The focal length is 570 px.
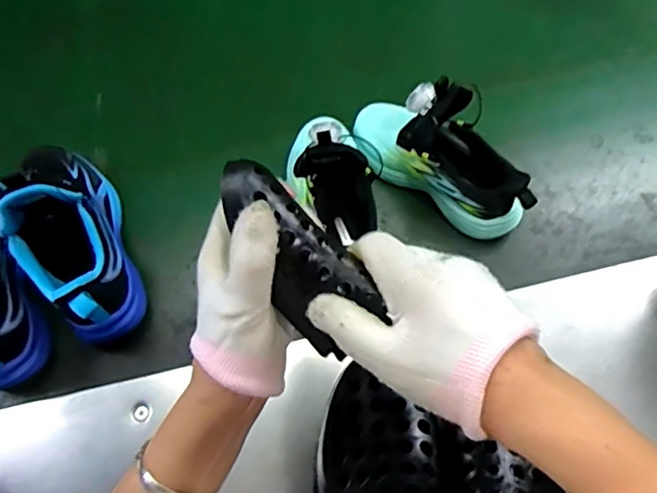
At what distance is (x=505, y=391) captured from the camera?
0.859 feet

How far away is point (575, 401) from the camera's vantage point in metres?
0.261

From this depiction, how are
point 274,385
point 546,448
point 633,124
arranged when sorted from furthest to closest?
point 633,124 > point 274,385 > point 546,448

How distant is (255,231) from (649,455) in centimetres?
20.7

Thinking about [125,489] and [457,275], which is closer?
[457,275]

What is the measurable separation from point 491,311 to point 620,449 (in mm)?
80

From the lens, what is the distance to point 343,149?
1.647 feet

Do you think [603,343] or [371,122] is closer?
[603,343]

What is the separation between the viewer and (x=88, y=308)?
1.550 feet

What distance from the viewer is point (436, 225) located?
611 mm

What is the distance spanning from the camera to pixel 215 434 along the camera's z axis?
331 mm

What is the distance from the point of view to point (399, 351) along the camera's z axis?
0.905 feet

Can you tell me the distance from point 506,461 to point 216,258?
0.222 meters

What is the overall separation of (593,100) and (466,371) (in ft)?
1.700

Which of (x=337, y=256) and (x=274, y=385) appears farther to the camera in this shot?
(x=274, y=385)

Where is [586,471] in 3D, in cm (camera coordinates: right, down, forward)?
(11.4, 10.0, 25.6)

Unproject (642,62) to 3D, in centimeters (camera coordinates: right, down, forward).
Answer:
(36.5, -21.4, 68.1)

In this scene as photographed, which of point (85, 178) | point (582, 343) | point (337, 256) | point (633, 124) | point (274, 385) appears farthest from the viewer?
point (633, 124)

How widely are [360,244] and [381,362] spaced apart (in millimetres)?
67

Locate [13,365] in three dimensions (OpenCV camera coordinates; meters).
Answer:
(-0.300, 0.114, 0.527)

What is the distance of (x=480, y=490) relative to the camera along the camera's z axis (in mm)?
352

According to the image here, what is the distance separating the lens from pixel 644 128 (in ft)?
2.091
